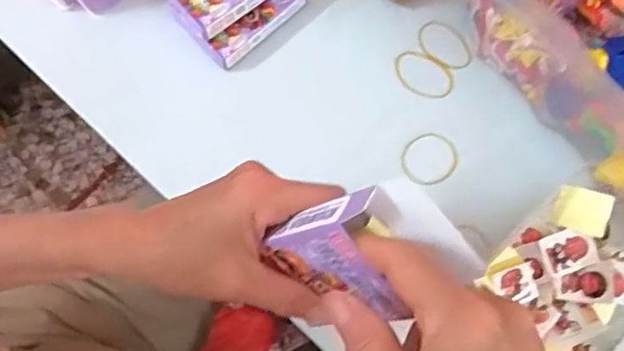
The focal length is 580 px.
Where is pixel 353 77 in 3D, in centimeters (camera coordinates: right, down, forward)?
(3.4, -8.1, 48.3)

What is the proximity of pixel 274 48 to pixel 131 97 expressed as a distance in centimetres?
13.1

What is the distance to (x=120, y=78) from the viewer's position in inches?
19.60

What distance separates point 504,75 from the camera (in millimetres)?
476

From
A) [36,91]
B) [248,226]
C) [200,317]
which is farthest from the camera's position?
[36,91]

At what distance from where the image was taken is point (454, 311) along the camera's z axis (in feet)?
0.70

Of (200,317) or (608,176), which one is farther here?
(200,317)

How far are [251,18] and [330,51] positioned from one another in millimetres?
70

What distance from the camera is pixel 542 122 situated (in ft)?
1.51

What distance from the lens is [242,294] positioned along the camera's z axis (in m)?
0.29

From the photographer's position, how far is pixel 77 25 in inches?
19.11

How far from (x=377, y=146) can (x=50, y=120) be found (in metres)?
0.88

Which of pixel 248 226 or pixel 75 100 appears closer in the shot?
pixel 248 226

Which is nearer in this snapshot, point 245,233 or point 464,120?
point 245,233

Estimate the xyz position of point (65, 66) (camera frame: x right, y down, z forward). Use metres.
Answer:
(-0.210, -0.092, 0.493)

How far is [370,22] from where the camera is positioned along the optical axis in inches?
19.18

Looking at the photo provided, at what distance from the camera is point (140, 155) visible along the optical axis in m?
0.51

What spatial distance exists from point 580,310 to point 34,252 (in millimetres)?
359

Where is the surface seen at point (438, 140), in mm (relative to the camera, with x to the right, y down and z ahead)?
(102, -29, 472)

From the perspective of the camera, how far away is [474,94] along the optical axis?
0.48m

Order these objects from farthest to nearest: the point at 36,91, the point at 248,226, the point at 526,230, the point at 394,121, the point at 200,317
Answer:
the point at 36,91
the point at 200,317
the point at 394,121
the point at 526,230
the point at 248,226

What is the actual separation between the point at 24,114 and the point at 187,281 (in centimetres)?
99.0
